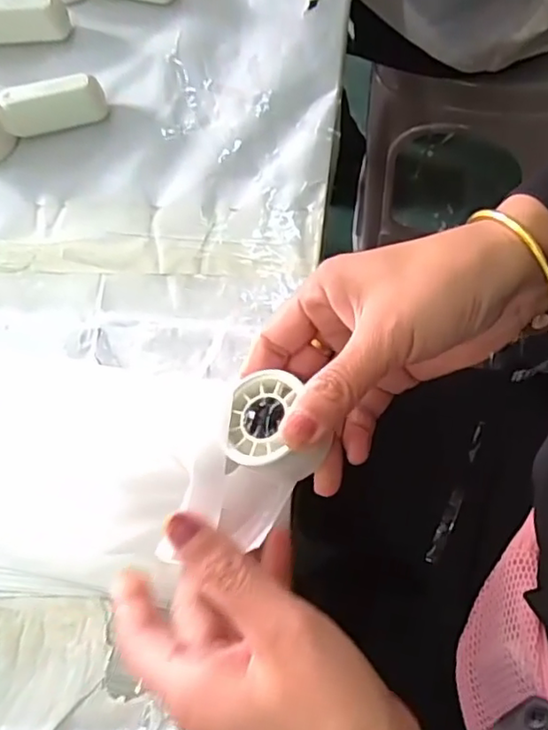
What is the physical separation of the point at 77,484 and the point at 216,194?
20.1cm

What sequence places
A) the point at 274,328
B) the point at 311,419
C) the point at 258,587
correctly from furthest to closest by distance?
the point at 274,328
the point at 311,419
the point at 258,587

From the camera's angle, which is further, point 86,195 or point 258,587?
point 86,195

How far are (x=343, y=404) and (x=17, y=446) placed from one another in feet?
0.693

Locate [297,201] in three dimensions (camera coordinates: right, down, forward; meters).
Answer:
(0.017, -0.106, 0.403)

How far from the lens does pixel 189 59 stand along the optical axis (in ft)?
1.504

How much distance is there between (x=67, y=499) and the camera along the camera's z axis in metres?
0.361

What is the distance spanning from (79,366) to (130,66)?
22.8 cm

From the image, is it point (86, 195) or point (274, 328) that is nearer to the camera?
point (274, 328)

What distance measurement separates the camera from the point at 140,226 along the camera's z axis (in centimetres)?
41.7

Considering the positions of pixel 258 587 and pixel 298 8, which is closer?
pixel 258 587

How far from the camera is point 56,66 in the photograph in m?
0.482

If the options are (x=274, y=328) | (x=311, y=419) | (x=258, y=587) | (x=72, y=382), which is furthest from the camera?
(x=72, y=382)

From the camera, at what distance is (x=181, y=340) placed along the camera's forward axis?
385 mm

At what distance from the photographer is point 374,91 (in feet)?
2.763

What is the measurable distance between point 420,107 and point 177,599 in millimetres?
719

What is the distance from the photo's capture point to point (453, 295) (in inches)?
10.09

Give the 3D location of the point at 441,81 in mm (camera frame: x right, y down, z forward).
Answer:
(210, -350, 753)

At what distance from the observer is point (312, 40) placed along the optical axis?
17.35 inches

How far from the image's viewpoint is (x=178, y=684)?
0.241m

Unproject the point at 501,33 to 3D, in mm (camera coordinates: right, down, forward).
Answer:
(226, -327, 594)

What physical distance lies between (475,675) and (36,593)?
0.253m

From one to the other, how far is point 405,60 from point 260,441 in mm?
615
